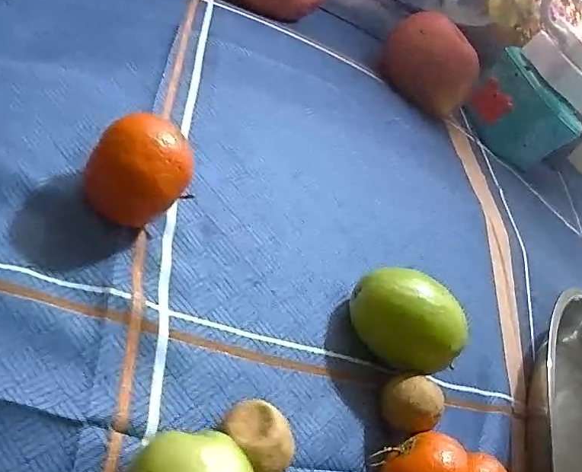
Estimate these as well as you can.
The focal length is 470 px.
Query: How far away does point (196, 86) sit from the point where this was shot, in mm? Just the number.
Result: 218
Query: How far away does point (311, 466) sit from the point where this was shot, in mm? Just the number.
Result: 145
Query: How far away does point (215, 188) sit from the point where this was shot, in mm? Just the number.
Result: 188
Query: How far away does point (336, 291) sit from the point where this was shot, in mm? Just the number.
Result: 192
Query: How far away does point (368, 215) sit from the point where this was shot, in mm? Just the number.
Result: 230
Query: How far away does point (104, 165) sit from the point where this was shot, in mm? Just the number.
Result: 136
